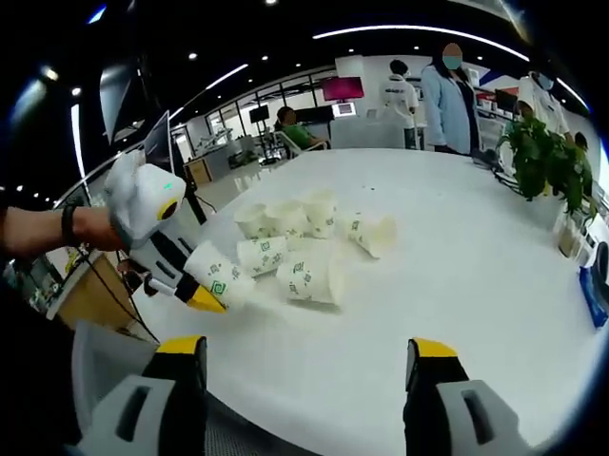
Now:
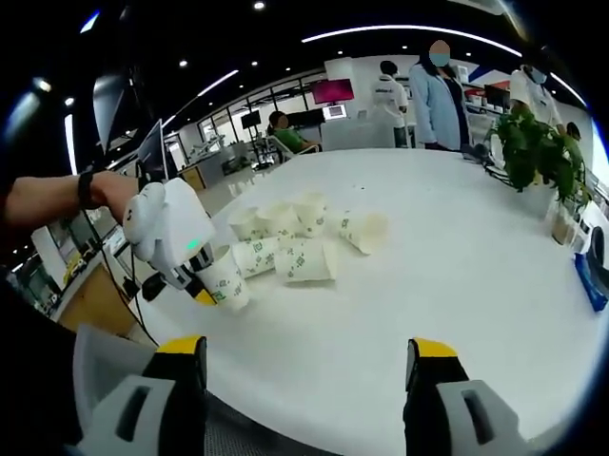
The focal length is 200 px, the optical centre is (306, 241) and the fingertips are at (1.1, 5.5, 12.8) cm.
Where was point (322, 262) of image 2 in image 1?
[330, 265]
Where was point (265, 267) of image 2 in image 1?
[272, 267]
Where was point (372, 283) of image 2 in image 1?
[380, 288]
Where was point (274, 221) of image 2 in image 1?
[282, 220]
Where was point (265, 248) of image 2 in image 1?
[272, 247]
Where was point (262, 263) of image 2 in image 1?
[269, 263]
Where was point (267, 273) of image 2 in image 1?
[274, 273]
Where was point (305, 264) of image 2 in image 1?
[314, 267]
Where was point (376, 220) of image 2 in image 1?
[387, 224]
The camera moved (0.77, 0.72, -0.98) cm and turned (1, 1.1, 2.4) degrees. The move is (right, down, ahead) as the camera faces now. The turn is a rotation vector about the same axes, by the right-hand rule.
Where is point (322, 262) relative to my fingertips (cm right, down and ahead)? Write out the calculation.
Same point in image 1: (330, 265)
Lens distortion: small
Corrected for the turn = (330, 265) rotated by (-1, -1.1, -2.4) degrees = (327, 268)
Disparity in y = 268 - 262 = 6 px, too small to triangulate
Depth ≈ 28.0 cm
Right of the camera = (x - centre x) · depth / focal length = (322 - 306) · 28.0 / 200 = 2.2 cm
Down from the camera = (y - centre y) · depth / focal length = (262 - 241) · 28.0 / 200 = 2.9 cm
From the fingertips = (right, down, depth) - fingertips = (2.2, 2.9, 28.0) - (1.1, 5.5, 12.8) = (1.1, -2.6, 15.2) cm
Between the fingers? no
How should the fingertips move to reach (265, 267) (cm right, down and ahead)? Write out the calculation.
Same point in image 1: (272, 267)
Lens distortion: small
Corrected for the turn = (272, 267) rotated by (-1, -1.1, -2.4) degrees = (269, 272)
Disparity in y = 272 - 267 = 5 px, too small to triangulate
Depth ≈ 34.5 cm
Right of the camera ≈ -7.2 cm
Down from the camera ≈ 4.6 cm
From the fingertips = (right, down, depth) - fingertips = (-7.2, 4.6, 34.5) - (1.1, 5.5, 12.8) = (-8.3, -0.9, 21.7) cm
Between the fingers? no
